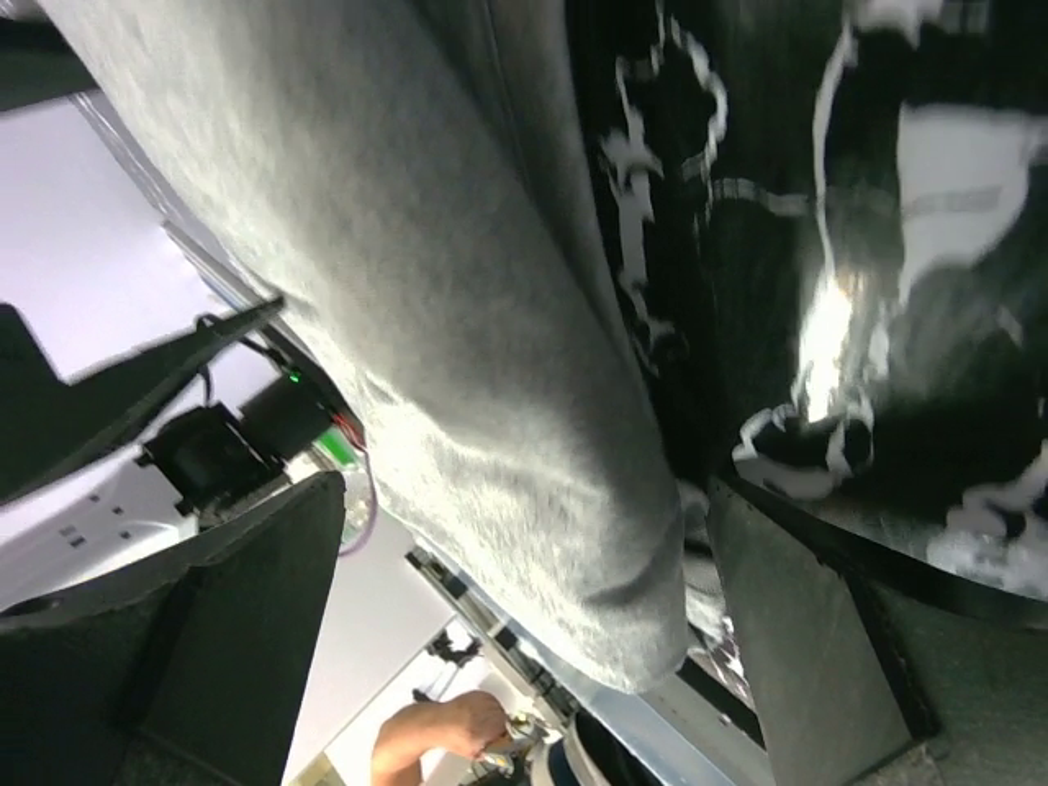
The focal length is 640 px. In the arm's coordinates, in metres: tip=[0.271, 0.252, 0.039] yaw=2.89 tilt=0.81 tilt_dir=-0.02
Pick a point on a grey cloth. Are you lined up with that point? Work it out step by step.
Grey cloth: at (315, 126)
Where the gripper would land if lowered vertically: (522, 483)
Error right in the image ≈ -0.038 m
Error up in the image ≈ 0.077 m
Image right, in the arm's axes = (cos(yaw), sin(yaw)) = (cos(2.89), sin(2.89)) = (-0.969, 0.249)
Image up, in the arm's axes = (-sin(yaw), cos(yaw)) = (-0.249, -0.969)
Move = error right · image right + error up · image up = -0.038 · (-0.969, 0.249) + 0.077 · (-0.249, -0.969) = (0.018, -0.084) m
Target = tip + move = (0.271, 0.252) + (0.018, -0.084) = (0.289, 0.168) m
Distance to move = √(0.018² + (-0.084)²) = 0.086 m
Lined up (within 0.02 m)? 0.086 ≥ 0.02, so no
